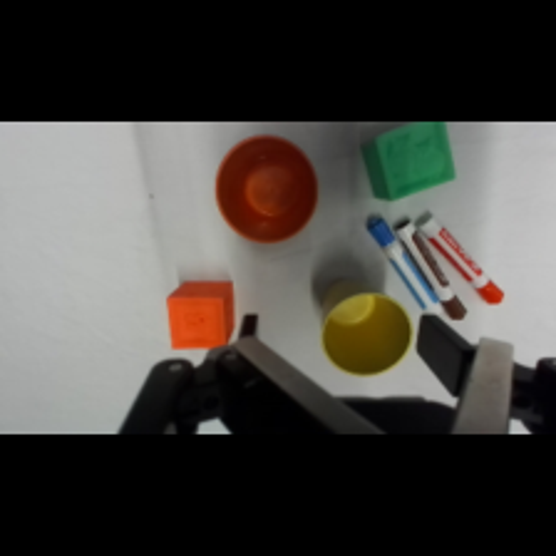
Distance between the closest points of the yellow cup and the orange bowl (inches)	3 in
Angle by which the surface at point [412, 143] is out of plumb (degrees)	89 deg
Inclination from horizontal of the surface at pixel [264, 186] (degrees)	1 deg
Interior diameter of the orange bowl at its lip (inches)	3 in
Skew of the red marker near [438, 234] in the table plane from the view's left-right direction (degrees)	44 deg
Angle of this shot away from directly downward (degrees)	15 deg
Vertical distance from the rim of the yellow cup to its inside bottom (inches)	3 in
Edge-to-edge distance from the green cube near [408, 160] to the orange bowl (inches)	2 in
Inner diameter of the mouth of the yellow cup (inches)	3 in
